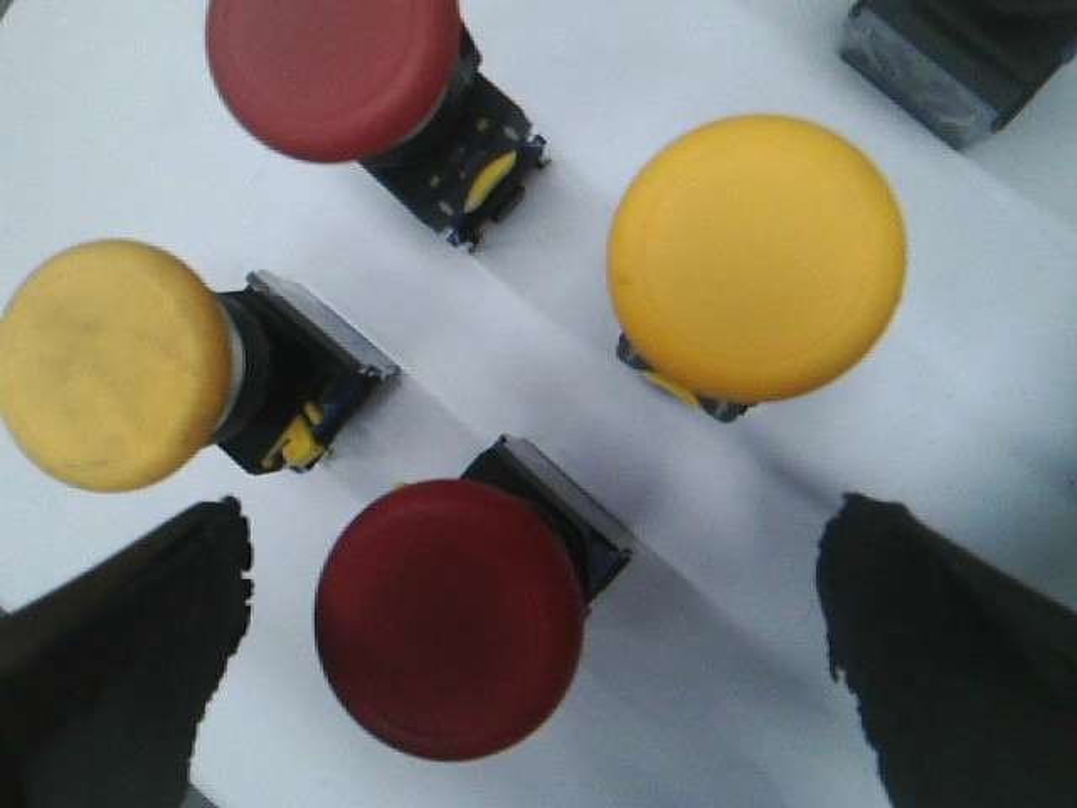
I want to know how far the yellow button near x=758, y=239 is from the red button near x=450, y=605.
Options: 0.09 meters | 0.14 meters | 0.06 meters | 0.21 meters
0.06 meters
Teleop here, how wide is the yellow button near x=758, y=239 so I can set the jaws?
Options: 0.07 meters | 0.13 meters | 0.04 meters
0.04 meters
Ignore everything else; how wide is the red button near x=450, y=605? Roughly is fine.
0.04 meters
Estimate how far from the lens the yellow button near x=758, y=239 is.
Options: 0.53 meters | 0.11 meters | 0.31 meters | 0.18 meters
0.11 meters
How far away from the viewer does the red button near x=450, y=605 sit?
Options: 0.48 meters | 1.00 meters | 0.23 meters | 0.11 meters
0.11 meters
